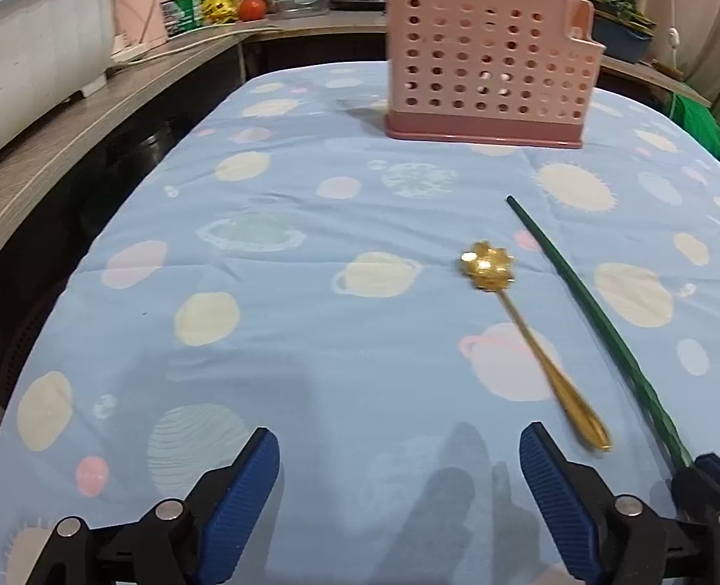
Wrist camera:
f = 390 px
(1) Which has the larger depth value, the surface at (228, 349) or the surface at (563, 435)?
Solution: The surface at (228, 349)
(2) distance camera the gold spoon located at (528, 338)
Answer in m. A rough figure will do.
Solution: Approximately 0.17 m
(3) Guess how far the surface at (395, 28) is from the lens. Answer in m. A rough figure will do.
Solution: Approximately 0.25 m
